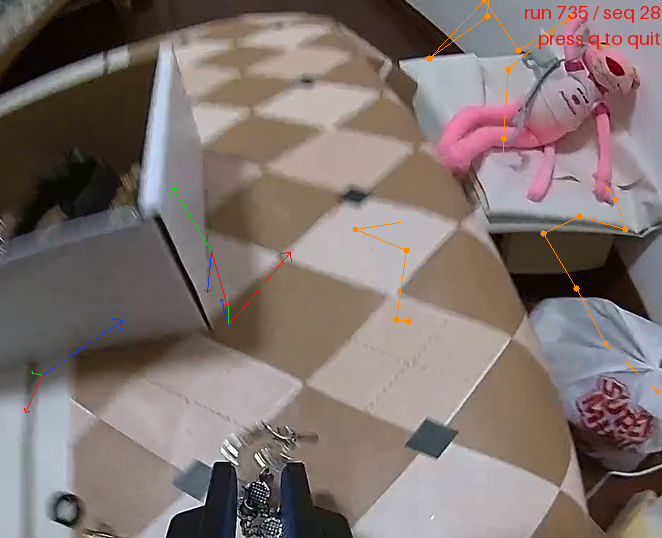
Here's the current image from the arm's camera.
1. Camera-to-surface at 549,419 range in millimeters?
140
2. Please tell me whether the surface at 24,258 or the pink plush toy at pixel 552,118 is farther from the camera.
pink plush toy at pixel 552,118
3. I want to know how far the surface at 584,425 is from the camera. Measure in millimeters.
444
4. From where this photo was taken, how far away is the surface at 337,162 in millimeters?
225
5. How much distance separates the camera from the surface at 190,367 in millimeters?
157
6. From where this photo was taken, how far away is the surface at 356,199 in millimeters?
208
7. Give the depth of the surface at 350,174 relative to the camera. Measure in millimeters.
219
